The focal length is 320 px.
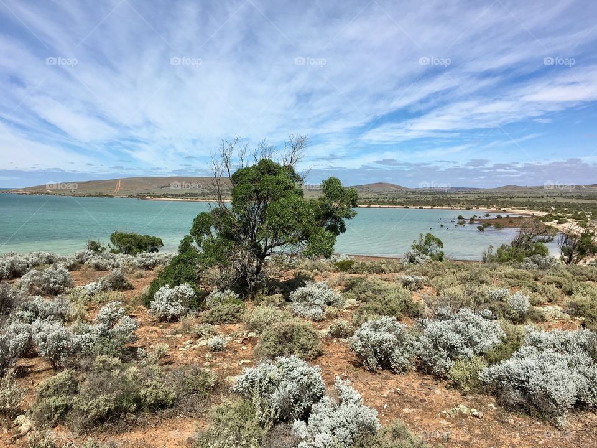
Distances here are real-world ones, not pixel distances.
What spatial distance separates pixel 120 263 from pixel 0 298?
325 inches

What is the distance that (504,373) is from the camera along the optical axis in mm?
4578

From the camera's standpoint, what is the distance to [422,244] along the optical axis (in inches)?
870

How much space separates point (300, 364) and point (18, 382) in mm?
4374

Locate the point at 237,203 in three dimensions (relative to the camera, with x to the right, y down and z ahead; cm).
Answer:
(-198, -65, 1028)

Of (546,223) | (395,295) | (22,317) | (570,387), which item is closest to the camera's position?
(570,387)

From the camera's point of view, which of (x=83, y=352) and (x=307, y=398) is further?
(x=83, y=352)

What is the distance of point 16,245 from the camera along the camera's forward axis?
25.3 metres

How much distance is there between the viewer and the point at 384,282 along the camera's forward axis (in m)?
12.1

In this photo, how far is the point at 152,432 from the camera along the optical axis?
13.1 ft

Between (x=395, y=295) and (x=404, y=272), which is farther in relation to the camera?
(x=404, y=272)

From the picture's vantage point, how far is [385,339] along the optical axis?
5.73m

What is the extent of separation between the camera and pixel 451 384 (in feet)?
16.7

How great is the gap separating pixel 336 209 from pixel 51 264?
13624 mm

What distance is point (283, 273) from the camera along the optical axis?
44.7 ft

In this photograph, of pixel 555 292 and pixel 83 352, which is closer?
pixel 83 352

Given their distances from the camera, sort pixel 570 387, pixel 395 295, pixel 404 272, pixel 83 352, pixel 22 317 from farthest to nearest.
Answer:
1. pixel 404 272
2. pixel 395 295
3. pixel 22 317
4. pixel 83 352
5. pixel 570 387

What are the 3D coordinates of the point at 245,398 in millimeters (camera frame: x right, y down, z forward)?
(-733, 2432, 4426)

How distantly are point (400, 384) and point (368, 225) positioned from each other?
47.5 metres

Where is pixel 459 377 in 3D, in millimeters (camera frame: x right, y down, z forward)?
(2532, 2415, 5000)

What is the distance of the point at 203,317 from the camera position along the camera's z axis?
826cm

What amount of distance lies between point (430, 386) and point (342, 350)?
193 cm

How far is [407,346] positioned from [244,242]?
20.9 ft
